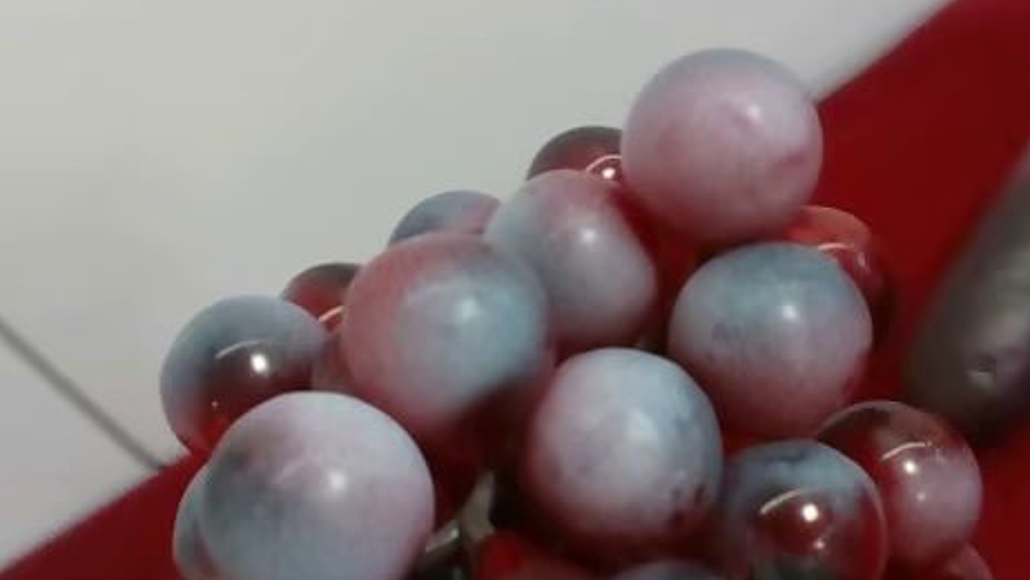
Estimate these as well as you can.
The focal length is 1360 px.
one of the grapes span across: 16 millimetres
the grapes distance from viewpoint: 107 millimetres
